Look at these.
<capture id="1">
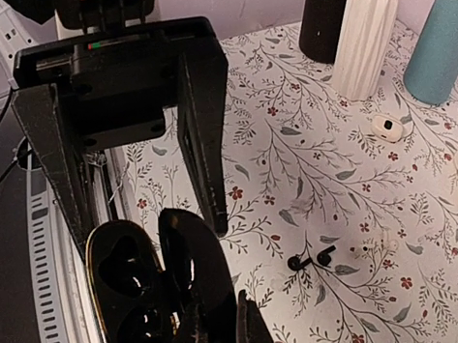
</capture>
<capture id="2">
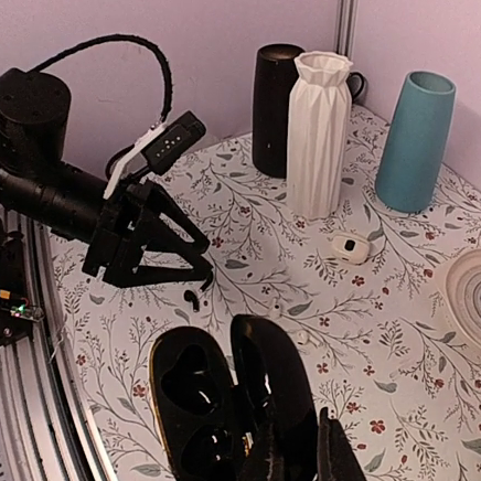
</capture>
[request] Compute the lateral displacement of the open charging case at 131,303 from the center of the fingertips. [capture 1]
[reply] left 2.8 centimeters
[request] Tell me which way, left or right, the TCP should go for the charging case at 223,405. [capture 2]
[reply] left
